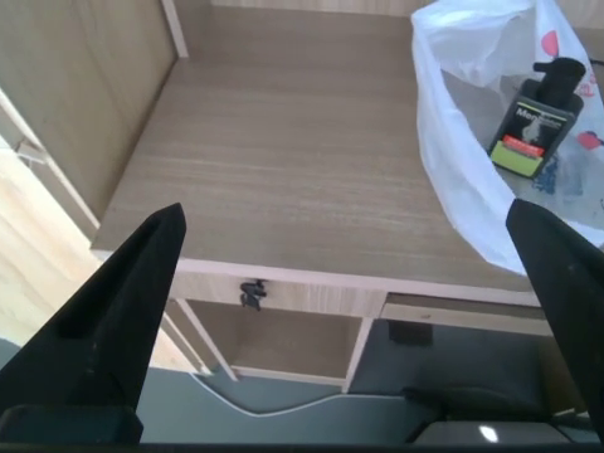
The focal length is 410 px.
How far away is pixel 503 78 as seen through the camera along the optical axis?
0.524 m

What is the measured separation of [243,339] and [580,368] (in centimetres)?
89.2

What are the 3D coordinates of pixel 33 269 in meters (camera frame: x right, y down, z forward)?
(-0.361, 0.059, 0.558)

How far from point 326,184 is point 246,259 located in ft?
0.416

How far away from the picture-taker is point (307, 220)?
437mm

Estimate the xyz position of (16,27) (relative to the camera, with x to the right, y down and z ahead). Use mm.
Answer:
(-222, -156, 326)

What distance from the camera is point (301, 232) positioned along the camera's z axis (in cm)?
42.8

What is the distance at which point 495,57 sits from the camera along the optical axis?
517 millimetres

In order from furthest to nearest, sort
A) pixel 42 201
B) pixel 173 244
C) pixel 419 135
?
pixel 419 135
pixel 42 201
pixel 173 244

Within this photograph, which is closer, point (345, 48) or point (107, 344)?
point (107, 344)

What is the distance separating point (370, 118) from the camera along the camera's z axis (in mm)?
526

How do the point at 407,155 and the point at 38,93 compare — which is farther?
the point at 407,155

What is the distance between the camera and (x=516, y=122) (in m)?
0.428

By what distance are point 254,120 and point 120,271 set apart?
1.471 ft

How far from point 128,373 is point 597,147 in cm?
50.1

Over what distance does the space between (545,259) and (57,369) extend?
114mm

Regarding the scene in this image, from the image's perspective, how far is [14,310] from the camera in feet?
2.409

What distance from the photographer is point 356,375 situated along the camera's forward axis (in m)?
1.015

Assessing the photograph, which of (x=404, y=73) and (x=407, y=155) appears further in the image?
(x=404, y=73)

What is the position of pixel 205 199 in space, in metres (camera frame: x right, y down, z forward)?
(-0.104, -0.029, 0.451)

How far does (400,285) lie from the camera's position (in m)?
0.404

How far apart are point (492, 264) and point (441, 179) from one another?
9.9 cm

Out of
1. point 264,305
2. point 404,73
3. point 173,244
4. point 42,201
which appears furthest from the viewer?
point 404,73
